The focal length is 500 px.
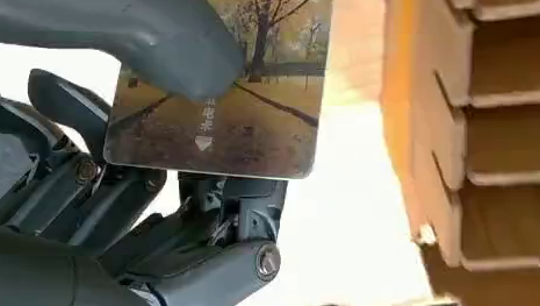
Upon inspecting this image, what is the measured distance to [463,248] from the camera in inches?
7.23

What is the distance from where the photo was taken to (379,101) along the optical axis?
1.017 feet

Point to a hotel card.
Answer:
(234, 27)

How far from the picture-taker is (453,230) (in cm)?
17.9

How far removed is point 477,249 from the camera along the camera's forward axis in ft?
0.598

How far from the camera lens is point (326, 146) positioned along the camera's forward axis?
13.10 inches

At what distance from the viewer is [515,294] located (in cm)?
21.6

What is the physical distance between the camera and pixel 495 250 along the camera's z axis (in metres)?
0.181

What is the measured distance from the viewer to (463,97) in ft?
0.527
